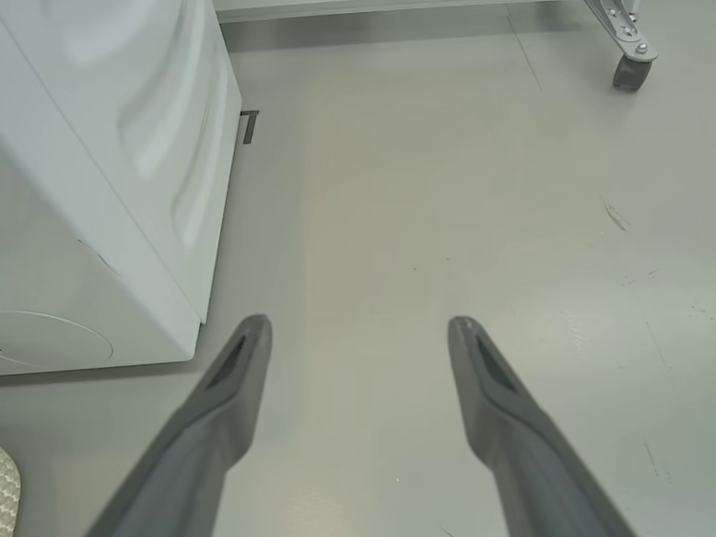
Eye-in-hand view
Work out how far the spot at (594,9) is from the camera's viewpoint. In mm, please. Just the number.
748
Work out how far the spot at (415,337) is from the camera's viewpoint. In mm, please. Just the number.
452
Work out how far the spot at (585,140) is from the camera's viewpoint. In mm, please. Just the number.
629
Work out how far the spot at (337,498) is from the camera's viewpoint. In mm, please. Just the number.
354
